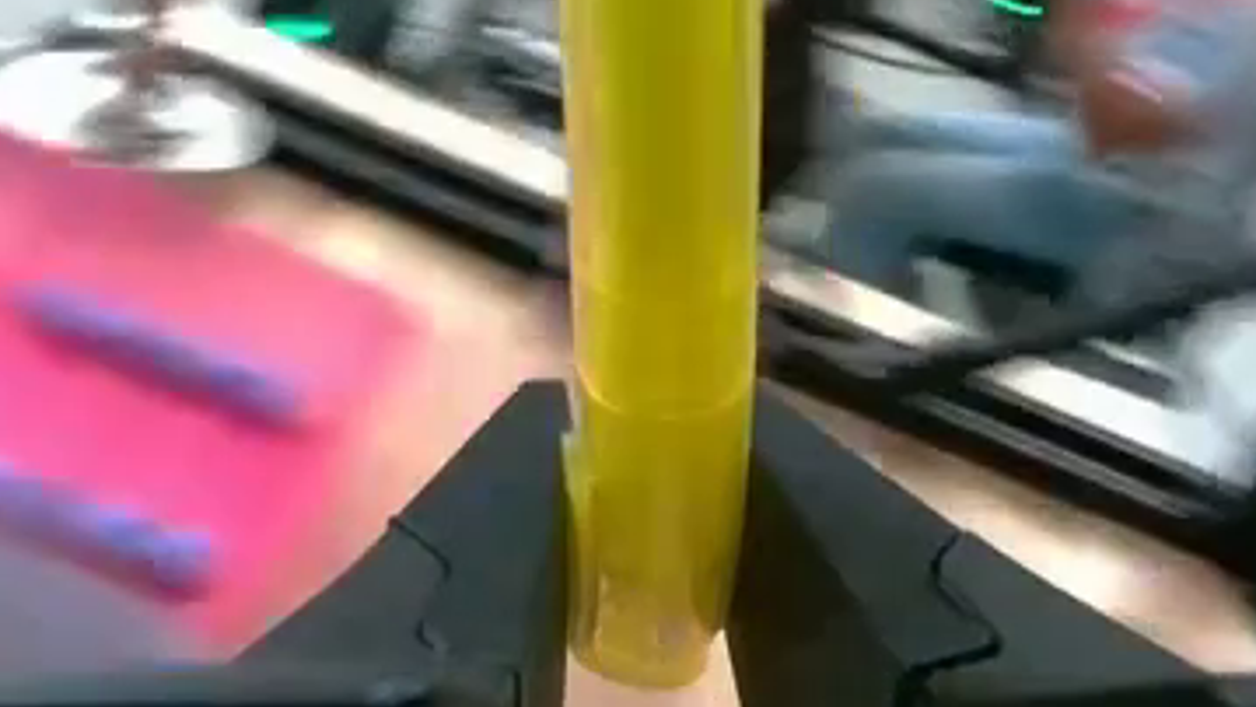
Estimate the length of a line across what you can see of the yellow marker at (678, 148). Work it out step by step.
Real span ≈ 1.2 cm
Edges: (568, 148), (760, 148)
Apparent span = 760 − 568 = 192 px
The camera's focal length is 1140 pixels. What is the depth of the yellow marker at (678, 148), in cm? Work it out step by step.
Depth = focal length × real span ÷ apparent span = 1140 × 1.2 ÷ 192 = 7.1 cm
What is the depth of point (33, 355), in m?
0.443
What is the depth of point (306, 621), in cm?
6.3
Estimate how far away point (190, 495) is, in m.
0.411
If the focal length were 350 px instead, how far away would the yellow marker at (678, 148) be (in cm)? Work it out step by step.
Depth = focal length × real span ÷ apparent span = 350 × 1.2 ÷ 192 = 2.2 cm
